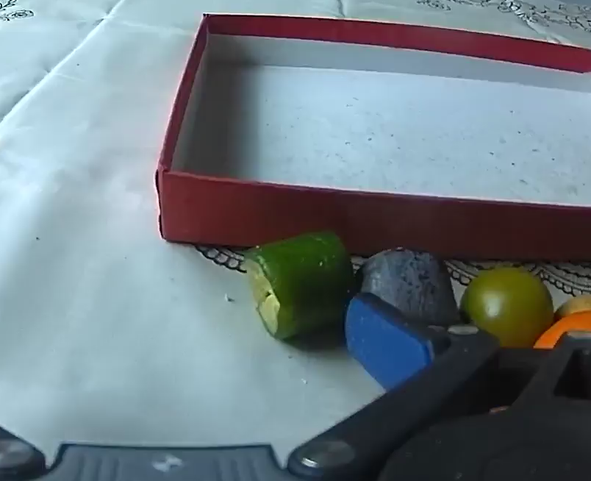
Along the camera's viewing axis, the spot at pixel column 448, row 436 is 7.0 centimeters out.
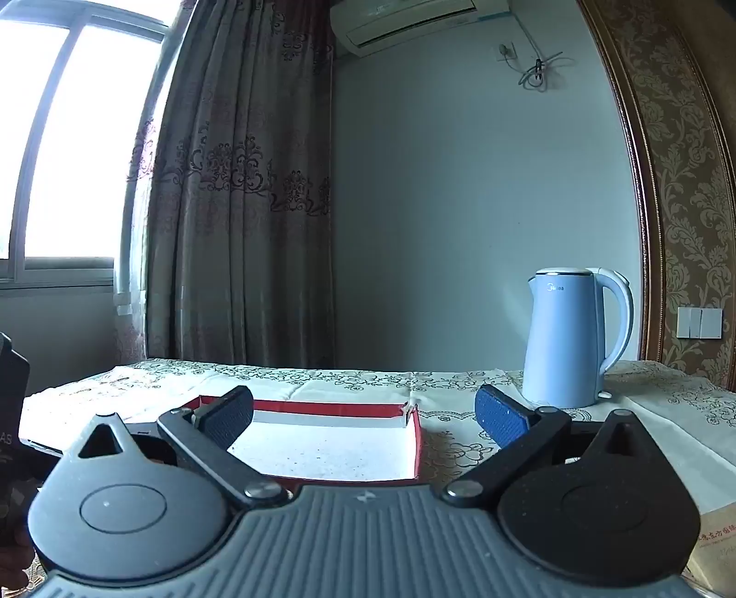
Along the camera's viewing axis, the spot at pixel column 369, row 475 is 33.3 centimeters out.
